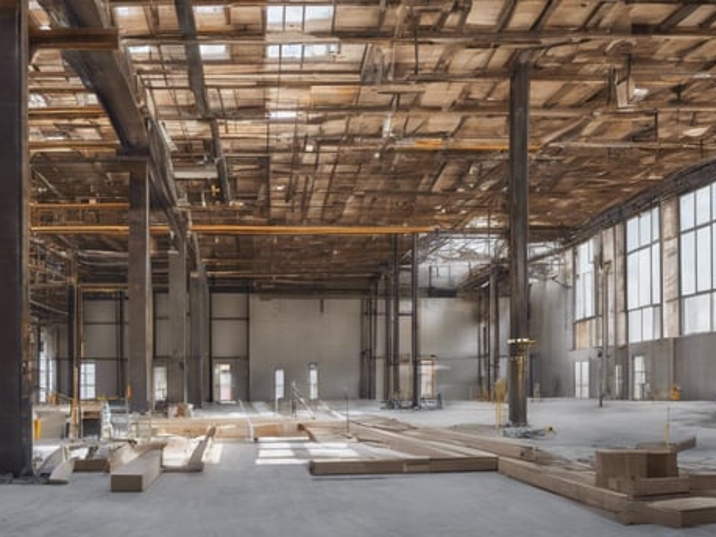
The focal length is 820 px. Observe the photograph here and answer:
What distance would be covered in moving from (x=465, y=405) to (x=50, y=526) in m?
34.2

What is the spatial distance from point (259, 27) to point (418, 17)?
3.82 metres

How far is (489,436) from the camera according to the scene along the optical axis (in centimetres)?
1961

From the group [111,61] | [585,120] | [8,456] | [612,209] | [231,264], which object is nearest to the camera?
[8,456]

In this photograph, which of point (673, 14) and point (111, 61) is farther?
point (673, 14)

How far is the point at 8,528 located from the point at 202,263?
38.5 metres

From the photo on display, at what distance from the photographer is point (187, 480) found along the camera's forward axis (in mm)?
12492

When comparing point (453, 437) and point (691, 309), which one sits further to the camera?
point (691, 309)

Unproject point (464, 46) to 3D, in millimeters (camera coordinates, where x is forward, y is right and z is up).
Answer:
(21165, 2721, 5722)

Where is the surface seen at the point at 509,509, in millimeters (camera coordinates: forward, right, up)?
(9943, 1819, -2905)

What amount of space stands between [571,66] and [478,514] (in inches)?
648

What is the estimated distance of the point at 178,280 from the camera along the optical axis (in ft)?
113

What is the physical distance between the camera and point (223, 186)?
98.8 ft

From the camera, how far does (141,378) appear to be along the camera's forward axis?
23.9 m

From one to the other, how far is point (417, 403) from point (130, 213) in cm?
1811

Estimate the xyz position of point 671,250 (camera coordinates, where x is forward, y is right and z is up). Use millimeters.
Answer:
(37546, 14091, 809)

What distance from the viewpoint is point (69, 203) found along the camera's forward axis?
107 ft

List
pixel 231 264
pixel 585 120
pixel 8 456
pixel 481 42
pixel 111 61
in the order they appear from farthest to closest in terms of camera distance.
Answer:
1. pixel 231 264
2. pixel 585 120
3. pixel 481 42
4. pixel 111 61
5. pixel 8 456

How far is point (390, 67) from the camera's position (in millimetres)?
22050

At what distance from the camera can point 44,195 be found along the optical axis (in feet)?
112

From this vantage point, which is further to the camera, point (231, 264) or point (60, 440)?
point (231, 264)

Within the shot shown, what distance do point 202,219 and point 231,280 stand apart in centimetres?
1890

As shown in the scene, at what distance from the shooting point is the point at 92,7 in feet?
48.2
